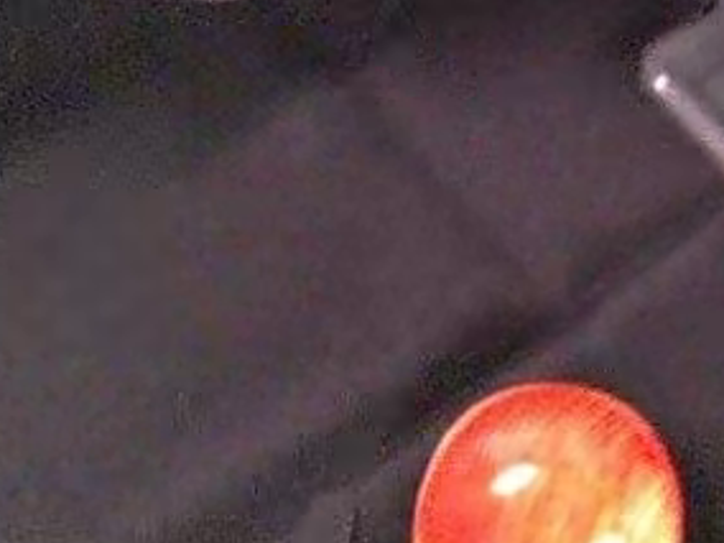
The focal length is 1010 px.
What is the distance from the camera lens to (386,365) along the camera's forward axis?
282 millimetres

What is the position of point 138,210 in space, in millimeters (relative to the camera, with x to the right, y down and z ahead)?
(-65, -19, 310)

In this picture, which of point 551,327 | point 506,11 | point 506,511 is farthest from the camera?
point 506,11

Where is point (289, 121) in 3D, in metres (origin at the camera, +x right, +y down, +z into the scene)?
(-0.022, -0.047, 0.316)

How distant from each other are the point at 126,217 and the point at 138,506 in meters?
0.084

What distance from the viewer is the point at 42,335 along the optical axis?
0.980 ft

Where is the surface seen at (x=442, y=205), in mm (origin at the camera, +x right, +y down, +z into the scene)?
(24, -20, 299)

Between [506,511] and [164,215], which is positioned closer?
[506,511]

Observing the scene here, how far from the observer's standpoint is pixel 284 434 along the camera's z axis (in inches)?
10.97

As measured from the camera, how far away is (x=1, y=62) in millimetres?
337

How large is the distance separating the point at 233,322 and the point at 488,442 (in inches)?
3.36

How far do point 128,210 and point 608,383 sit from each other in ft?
0.490

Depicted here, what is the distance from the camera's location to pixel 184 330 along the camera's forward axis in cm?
29.4

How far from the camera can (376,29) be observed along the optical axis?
12.85 inches

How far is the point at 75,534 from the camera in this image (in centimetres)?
27.6

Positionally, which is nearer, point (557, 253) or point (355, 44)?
point (557, 253)

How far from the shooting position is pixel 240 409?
283 millimetres

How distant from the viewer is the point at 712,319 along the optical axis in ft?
0.898

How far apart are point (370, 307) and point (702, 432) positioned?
0.317ft

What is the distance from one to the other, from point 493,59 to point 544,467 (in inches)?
5.36

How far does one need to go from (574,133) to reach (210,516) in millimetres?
149

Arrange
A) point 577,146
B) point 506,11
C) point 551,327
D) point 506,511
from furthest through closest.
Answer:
point 506,11
point 577,146
point 551,327
point 506,511

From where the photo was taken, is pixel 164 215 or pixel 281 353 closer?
pixel 281 353
